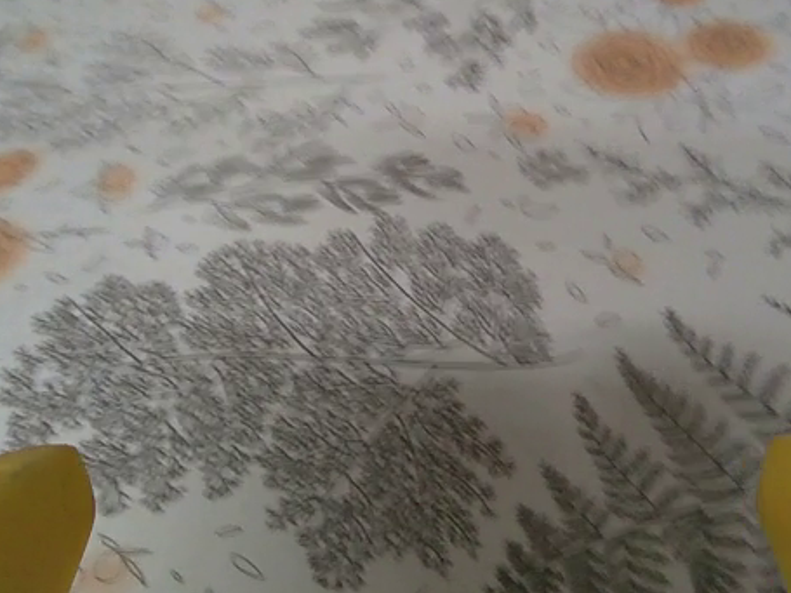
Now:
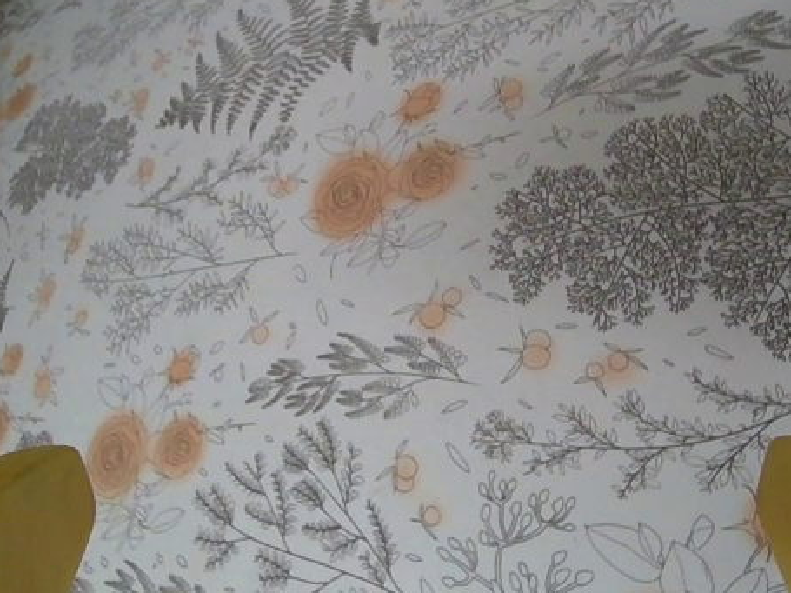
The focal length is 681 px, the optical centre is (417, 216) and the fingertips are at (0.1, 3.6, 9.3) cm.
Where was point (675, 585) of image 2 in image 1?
out of view
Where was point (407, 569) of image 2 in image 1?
out of view
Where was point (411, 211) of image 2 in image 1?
out of view
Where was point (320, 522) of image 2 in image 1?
out of view
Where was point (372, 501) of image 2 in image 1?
out of view
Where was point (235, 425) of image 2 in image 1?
out of view
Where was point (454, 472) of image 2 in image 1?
out of view
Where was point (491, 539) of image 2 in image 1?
out of view
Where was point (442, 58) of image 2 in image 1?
[51, 125]
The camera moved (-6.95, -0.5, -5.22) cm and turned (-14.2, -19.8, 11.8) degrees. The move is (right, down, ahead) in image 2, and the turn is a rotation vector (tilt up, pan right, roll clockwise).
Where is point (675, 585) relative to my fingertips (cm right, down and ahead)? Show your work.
In image 1: out of view, so can't triangulate
Depth ≈ 20.6 cm
Right of the camera ≈ 7.9 cm
Down from the camera ≈ 11.3 cm
From the fingertips = (right, down, depth) − fingertips = (7.9, 11.3, 20.6) − (0.1, 3.6, 9.3) = (7.8, 7.7, 11.3) cm
Between the fingers? no
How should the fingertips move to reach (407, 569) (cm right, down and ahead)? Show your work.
In image 1: out of view, so can't triangulate
Depth ≈ 24.5 cm
Right of the camera = (x − centre x) × depth ÷ focal length = (407 − 417) × 24.5 ÷ 681 = -0.4 cm
Down from the camera = (y − centre y) × depth ÷ focal length = (569 − 216) × 24.5 ÷ 681 = 12.7 cm
From the fingertips = (right, down, depth) − fingertips = (-0.4, 12.7, 24.5) − (0.1, 3.6, 9.3) = (-0.5, 9.1, 15.2) cm
Between the fingers? no
